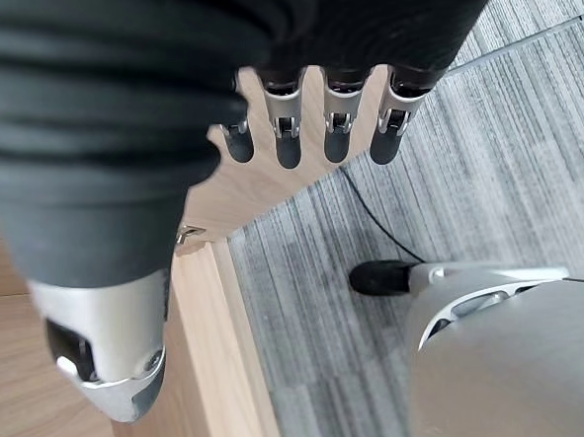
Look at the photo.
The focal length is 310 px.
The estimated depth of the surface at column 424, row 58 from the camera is 9cm.
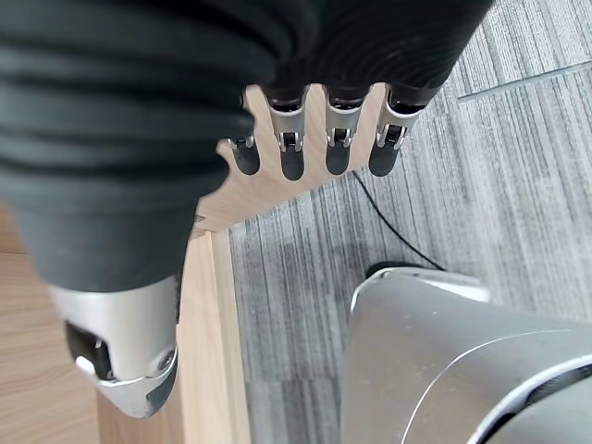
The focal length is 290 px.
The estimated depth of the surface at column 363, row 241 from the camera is 58cm.
